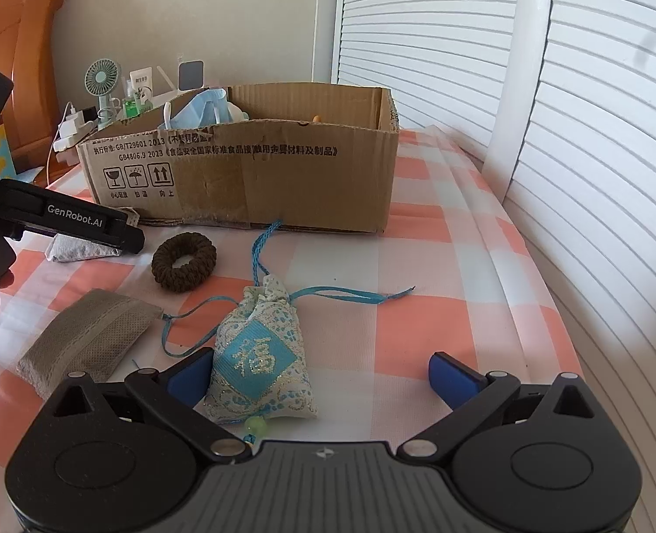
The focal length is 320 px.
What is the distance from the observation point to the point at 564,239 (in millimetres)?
270

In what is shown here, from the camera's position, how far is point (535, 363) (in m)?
0.149

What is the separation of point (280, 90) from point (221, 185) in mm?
247

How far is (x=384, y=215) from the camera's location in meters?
0.215

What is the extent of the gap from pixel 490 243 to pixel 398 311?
11.3 centimetres

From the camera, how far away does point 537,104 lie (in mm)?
263

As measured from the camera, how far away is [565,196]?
0.852ft

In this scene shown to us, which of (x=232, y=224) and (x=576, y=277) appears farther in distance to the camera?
(x=576, y=277)

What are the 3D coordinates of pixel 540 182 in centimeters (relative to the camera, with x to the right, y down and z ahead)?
(23.0, -9.3, 28.9)

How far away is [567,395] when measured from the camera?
0.070 m

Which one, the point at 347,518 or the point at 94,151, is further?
the point at 94,151

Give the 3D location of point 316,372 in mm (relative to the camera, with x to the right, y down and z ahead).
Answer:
(-5, 50, 148)

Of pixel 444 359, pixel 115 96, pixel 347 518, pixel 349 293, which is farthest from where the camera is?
pixel 115 96

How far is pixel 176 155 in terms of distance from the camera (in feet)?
0.653

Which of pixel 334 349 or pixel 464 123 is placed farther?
pixel 464 123

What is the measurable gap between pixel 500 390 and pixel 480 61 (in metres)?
0.465

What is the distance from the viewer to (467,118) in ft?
1.399

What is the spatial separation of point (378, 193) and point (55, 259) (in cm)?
26.6

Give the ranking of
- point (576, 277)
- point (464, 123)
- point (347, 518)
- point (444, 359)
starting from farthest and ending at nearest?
point (464, 123), point (576, 277), point (444, 359), point (347, 518)

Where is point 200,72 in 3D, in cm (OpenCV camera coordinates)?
(-30.1, -46.8, 63.7)

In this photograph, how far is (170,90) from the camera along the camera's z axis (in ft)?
2.611

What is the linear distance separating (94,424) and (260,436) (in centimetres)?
8.3

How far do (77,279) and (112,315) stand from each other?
0.081 m
